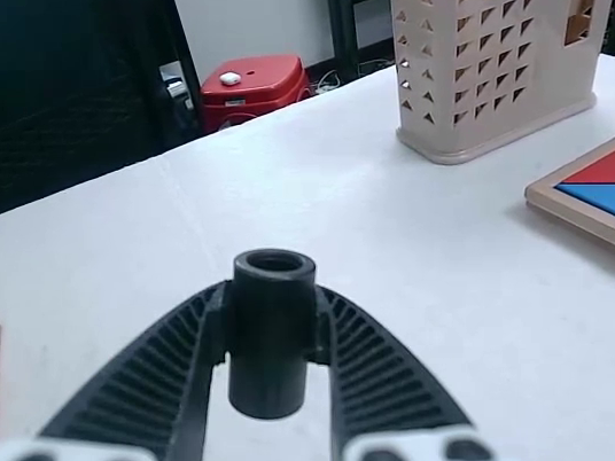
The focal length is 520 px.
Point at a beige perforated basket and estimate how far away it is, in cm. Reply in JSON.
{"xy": [489, 34], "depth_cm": 28.5}
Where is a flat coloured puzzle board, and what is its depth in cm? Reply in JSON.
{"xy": [604, 187], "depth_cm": 26.1}
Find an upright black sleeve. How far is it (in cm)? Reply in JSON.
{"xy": [272, 337], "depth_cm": 11.9}
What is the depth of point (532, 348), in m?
0.217
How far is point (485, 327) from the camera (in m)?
0.230
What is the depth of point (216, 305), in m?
0.118
